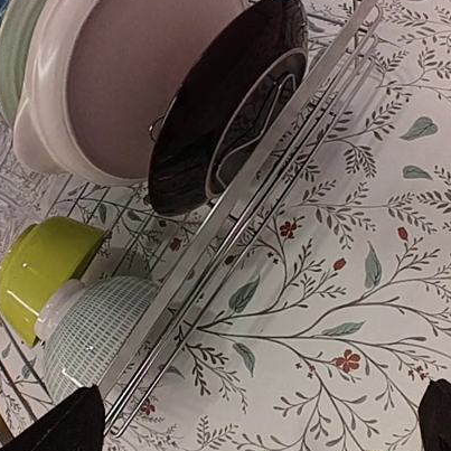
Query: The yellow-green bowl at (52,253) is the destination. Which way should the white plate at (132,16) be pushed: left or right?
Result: left
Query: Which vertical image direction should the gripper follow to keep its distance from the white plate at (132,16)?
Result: down
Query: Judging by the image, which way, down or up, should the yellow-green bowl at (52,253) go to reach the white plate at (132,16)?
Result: up
